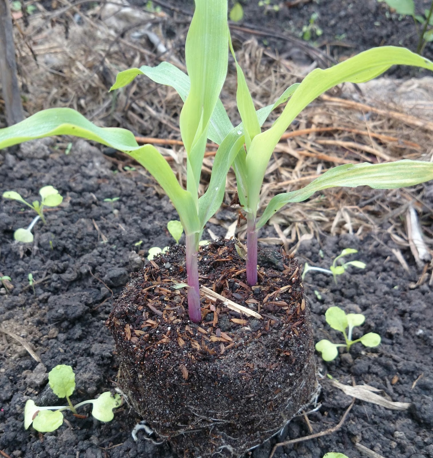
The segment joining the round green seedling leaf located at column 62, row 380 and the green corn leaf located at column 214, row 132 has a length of 12.7cm.
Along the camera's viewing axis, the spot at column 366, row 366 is 30.5cm out.
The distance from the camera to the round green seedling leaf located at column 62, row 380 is 26.5cm.
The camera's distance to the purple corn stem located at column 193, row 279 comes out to 24.8cm.
